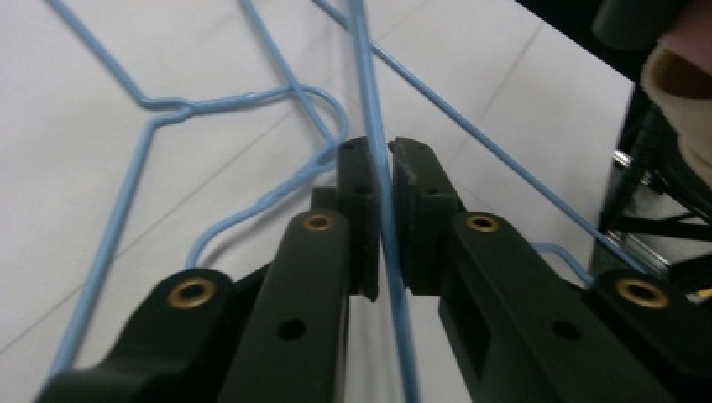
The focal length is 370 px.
nearer to lens (the spot at x=59, y=120 / the spot at x=524, y=259): the spot at x=524, y=259
the spot at x=32, y=98 camera range: 164 millimetres
Euclidean distance the spot at x=489, y=146 to the spot at x=32, y=98: 251 millimetres
distance camera to the spot at x=489, y=146: 246 millimetres
estimated depth of the spot at x=34, y=328: 127 millimetres
